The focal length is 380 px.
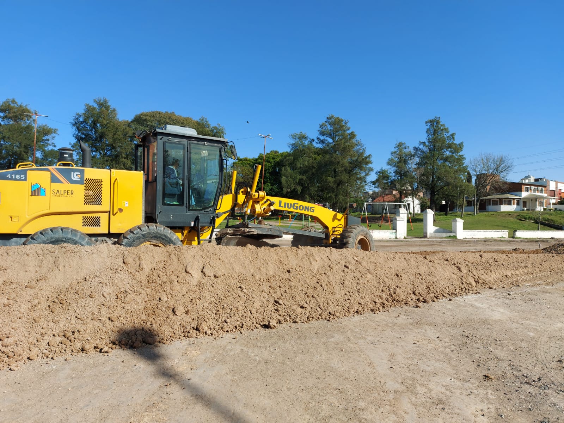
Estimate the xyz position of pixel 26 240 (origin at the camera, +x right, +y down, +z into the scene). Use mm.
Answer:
(-3812, 439, 5672)

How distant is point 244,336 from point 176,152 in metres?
3.83

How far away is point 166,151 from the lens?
7.04 metres

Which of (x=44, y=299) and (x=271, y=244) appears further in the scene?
(x=271, y=244)

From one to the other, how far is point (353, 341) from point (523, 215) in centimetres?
4367

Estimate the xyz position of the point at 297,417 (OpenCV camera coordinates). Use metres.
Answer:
(0.13, 1.65, 3.04)

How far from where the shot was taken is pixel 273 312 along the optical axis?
5457 mm

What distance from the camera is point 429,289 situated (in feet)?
24.1

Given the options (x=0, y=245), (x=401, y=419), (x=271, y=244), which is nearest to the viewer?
(x=401, y=419)

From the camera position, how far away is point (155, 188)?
7016 mm

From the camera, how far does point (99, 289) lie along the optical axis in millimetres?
4871

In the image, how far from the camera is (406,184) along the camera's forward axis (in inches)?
1921

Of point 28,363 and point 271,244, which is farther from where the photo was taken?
point 271,244

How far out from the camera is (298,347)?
4.52m

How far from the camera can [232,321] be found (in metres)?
5.09

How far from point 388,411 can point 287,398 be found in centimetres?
86

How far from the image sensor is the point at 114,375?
367cm

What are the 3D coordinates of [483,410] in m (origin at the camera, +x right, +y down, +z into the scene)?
(1.73, 1.71, 3.26)

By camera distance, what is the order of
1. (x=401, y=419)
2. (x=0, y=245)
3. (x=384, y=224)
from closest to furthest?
(x=401, y=419) < (x=0, y=245) < (x=384, y=224)

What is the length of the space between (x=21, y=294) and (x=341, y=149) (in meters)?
44.4

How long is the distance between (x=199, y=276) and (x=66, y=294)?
1.70 meters

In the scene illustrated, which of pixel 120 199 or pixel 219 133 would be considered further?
pixel 219 133

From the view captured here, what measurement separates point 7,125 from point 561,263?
34.5 meters
